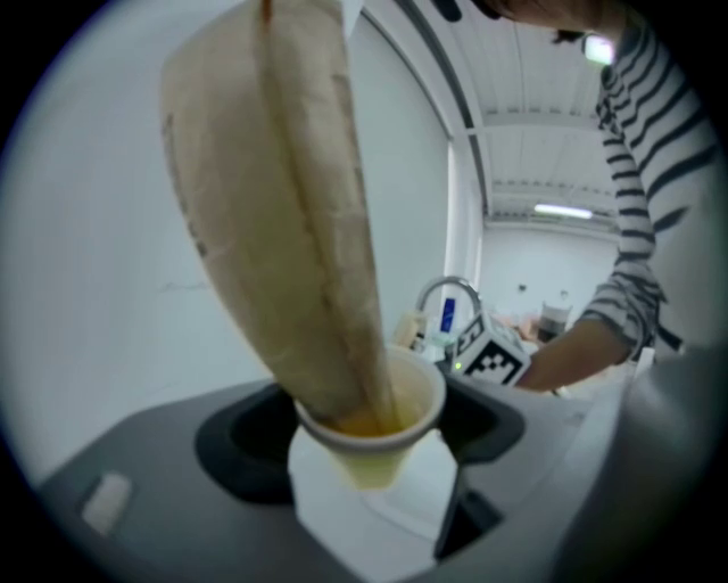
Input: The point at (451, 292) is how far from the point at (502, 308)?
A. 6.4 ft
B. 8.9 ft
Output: B
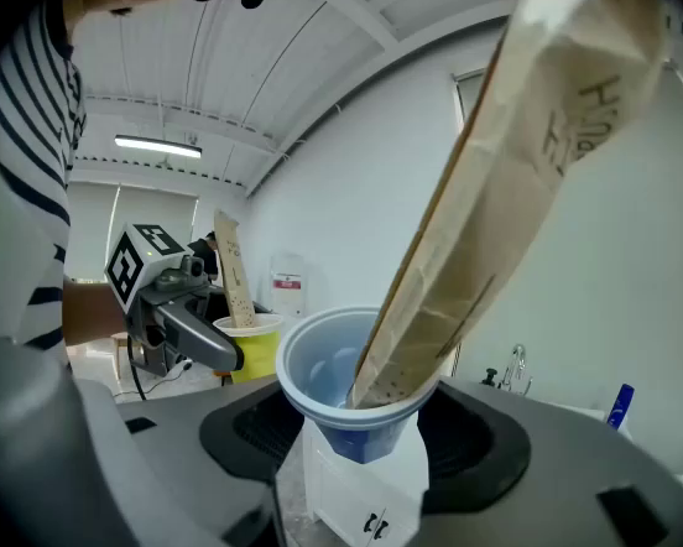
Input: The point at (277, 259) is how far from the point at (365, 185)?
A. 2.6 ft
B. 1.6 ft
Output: A
